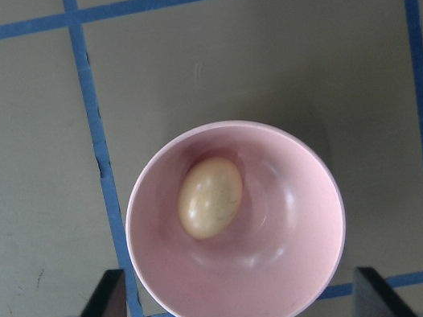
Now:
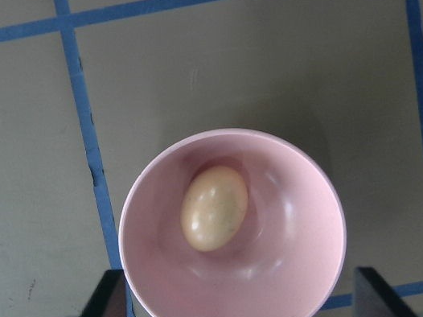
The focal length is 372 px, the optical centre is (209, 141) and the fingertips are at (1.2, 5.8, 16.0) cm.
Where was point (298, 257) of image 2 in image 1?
[299, 246]
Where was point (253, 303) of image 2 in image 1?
[256, 290]
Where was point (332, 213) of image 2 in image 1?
[332, 204]
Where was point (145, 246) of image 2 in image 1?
[150, 236]
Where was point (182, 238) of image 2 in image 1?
[180, 227]
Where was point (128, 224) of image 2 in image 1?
[134, 216]
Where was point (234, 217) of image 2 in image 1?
[229, 205]
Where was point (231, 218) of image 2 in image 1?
[225, 206]
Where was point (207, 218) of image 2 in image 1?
[204, 207]
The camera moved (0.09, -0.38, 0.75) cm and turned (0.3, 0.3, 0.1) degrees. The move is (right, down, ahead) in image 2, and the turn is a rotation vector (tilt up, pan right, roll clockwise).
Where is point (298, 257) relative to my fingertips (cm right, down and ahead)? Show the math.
In image 1: (299, 246)
Lens distortion: small
Without the rotation = (299, 246) rotated by (-0.3, -0.3, -0.1) degrees = (297, 248)
Shift in y = 248 - 257 = -9 px, too small to triangulate
Estimated depth ~ 25.0 cm
Right of the camera = (x - centre x) * depth / focal length = (298 - 209) * 25.0 / 372 = 6.0 cm
Down from the camera = (y - centre y) * depth / focal length = (257 - 141) * 25.0 / 372 = 7.8 cm
From the fingertips = (right, down, depth) - fingertips = (6.0, 7.8, 25.0) - (1.2, 5.8, 16.0) = (4.8, 2.0, 9.0) cm
If I closed now, would that point be between the fingertips? no
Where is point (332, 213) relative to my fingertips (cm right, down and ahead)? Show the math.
In image 1: (332, 204)
Lens distortion: small
Without the rotation = (332, 204) rotated by (-0.3, -0.3, -0.1) degrees = (330, 206)
Shift in y = 206 - 213 = -7 px, too small to triangulate
Estimated depth ~ 22.3 cm
Right of the camera = (x - centre x) * depth / focal length = (332 - 209) * 22.3 / 372 = 7.4 cm
Down from the camera = (y - centre y) * depth / focal length = (213 - 141) * 22.3 / 372 = 4.3 cm
From the fingertips = (right, down, depth) - fingertips = (7.4, 4.3, 22.3) - (1.2, 5.8, 16.0) = (6.2, -1.5, 6.3) cm
If I closed now, would that point be between the fingertips? no
